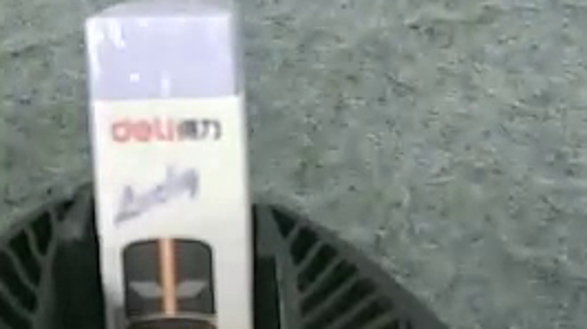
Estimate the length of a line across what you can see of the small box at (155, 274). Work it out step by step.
True size ≈ 1.8 cm
Edges: (103, 278), (253, 268)
Size in pixels = √((253 − 103)² + (278 − 268)²) = 150 px
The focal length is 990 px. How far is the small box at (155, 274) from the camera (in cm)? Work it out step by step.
Distance from the camera = focal length × true size ÷ size in pixels = 990 × 1.8 ÷ 150 = 11.9 cm
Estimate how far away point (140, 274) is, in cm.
12.1
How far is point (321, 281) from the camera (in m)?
0.113
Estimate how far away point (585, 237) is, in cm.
29.6
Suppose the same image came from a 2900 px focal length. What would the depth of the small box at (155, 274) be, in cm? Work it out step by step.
Distance from the camera = focal length × true size ÷ size in pixels = 2900 × 1.8 ÷ 150 = 34.8 cm
